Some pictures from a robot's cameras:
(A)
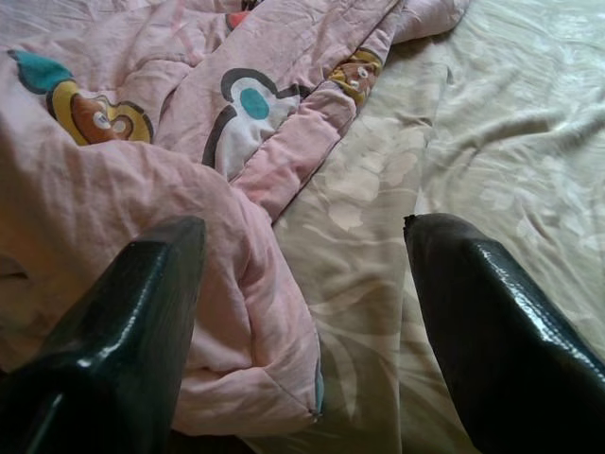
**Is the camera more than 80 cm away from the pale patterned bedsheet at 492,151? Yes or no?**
no

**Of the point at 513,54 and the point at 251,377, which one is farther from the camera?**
the point at 513,54

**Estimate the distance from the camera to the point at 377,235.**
about 29.7 cm

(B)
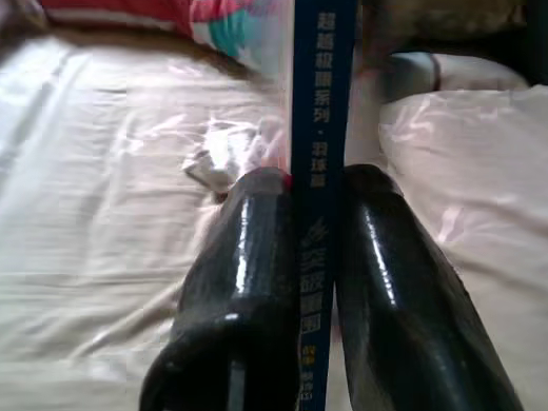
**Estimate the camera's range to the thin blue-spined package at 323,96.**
about 7.3 cm

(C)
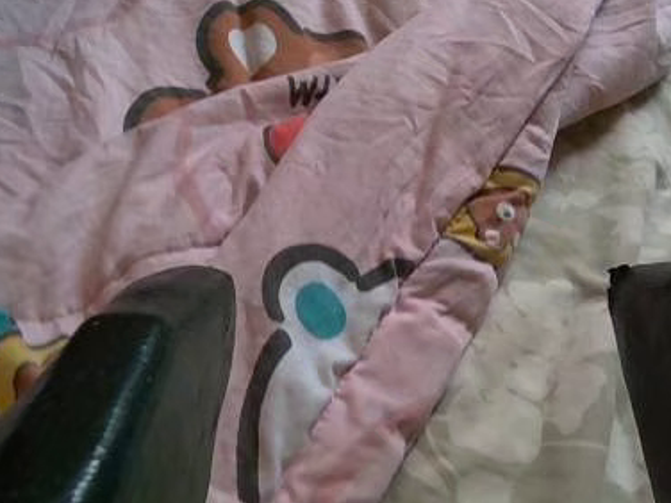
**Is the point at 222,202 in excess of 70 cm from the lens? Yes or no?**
no

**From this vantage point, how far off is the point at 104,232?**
about 34.5 cm

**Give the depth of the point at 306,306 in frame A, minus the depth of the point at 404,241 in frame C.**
-11.0 cm

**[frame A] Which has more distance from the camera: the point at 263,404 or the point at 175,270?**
the point at 263,404

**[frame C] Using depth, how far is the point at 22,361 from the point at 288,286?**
about 11.4 cm

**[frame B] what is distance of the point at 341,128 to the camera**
about 7.6 cm

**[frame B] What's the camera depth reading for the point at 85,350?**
about 43.8 cm

